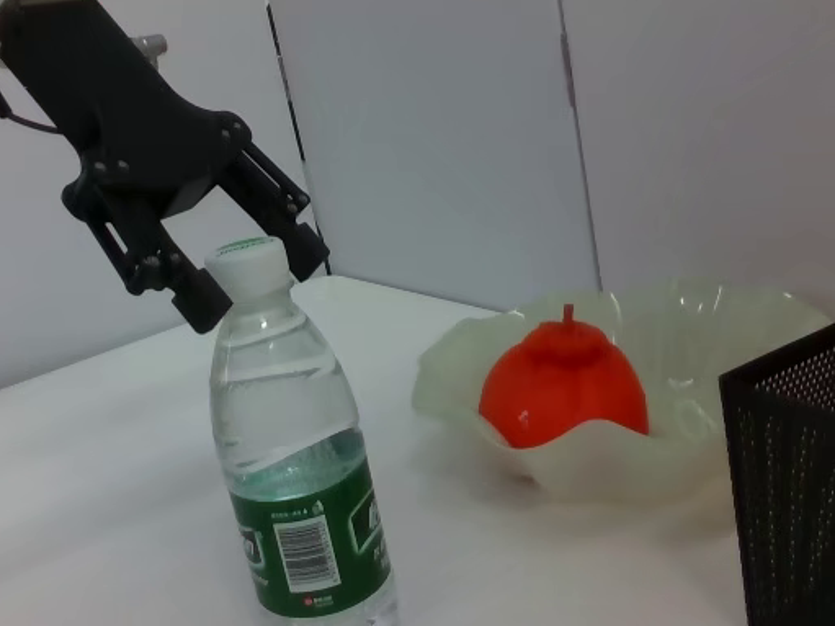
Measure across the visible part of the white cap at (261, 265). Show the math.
Actual span ≈ 2.8 cm
Opposite edges: (218, 282), (285, 256)
Apparent span = √((285 - 218)² + (282 - 256)²) = 72 px
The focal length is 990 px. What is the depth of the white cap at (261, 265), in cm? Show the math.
Depth = focal length · actual span / apparent span = 990 · 2.8 / 72 = 38.5 cm
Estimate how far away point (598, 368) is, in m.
0.519
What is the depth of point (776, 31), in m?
0.512
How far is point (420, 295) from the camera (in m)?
0.906
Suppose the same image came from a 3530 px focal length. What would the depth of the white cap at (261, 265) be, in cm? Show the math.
Depth = focal length · actual span / apparent span = 3530 · 2.8 / 72 = 137.3 cm
